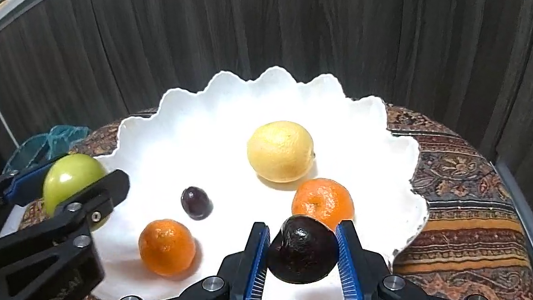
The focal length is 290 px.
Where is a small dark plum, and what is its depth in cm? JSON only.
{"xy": [195, 203], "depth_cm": 23.3}
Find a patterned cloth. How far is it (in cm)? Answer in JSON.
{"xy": [459, 234], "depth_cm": 21.9}
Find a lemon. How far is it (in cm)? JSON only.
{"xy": [280, 152], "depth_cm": 23.5}
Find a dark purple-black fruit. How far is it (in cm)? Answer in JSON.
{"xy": [303, 255], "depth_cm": 10.1}
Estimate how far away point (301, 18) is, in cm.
61.2
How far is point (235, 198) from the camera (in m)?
0.260
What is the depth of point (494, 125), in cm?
35.0
